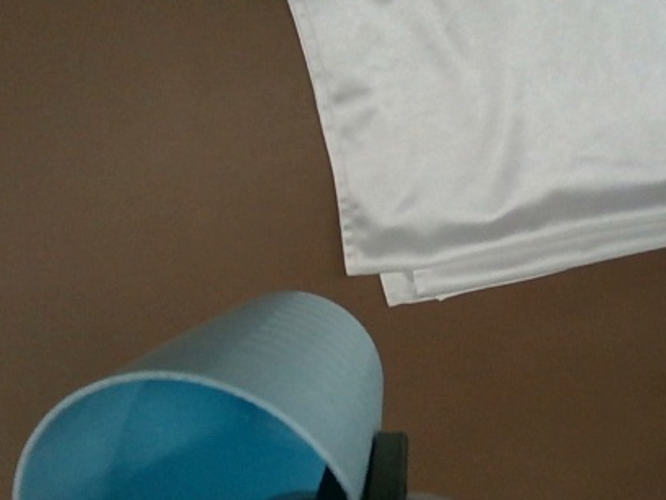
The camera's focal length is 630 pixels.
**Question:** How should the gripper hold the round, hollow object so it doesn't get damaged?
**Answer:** Grip its wall gently, without squeezing hard

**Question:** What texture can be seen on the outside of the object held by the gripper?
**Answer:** Fine parallel ridges

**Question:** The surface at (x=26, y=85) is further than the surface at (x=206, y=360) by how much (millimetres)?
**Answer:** 474mm

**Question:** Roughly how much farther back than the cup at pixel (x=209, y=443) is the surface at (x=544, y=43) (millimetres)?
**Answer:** 293mm

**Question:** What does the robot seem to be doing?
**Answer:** It seems to be moving a blue cup near a folded white cloth.

